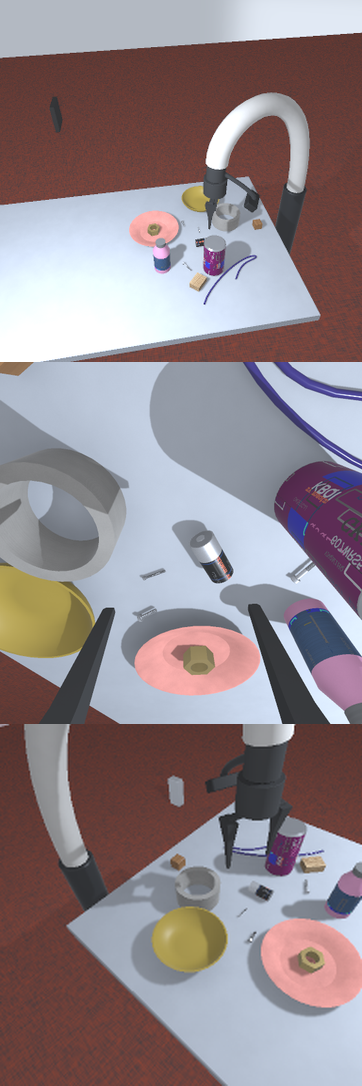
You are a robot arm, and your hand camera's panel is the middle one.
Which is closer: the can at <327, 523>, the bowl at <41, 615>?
The can
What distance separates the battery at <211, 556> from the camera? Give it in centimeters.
Approximately 20.8 centimeters
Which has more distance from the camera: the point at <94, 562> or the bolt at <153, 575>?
The bolt at <153, 575>
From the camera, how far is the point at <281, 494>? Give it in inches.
Approximately 7.5 inches
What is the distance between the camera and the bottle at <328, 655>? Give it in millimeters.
Approximately 221 millimeters
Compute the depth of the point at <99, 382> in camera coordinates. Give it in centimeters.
Approximately 15.7 centimeters
